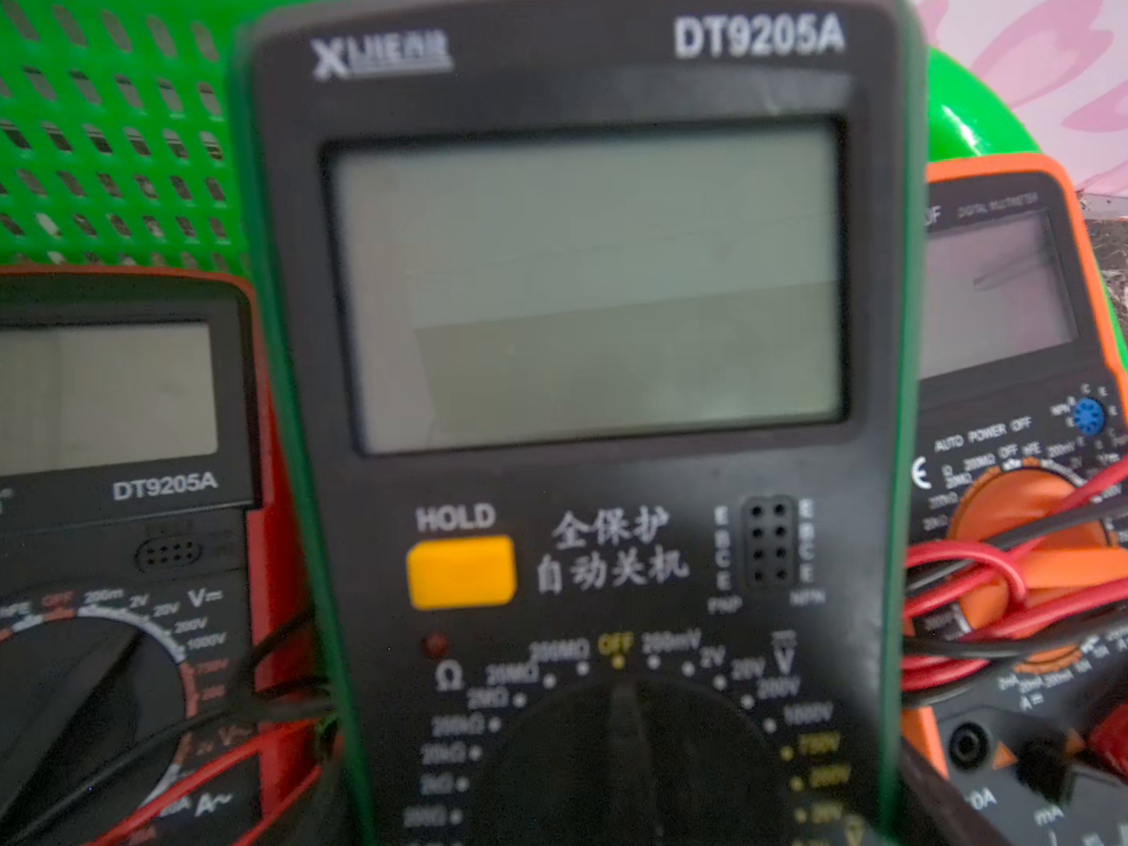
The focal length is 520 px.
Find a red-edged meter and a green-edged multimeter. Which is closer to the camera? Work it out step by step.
Red-edged meter: at (64, 480), depth ≈ 11.9 cm
Green-edged multimeter: at (589, 359), depth ≈ 6.2 cm
Comparison: 6.2 < 11.9
Closer: green-edged multimeter
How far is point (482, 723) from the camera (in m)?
0.063
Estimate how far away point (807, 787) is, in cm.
6.6
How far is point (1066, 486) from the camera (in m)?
0.122
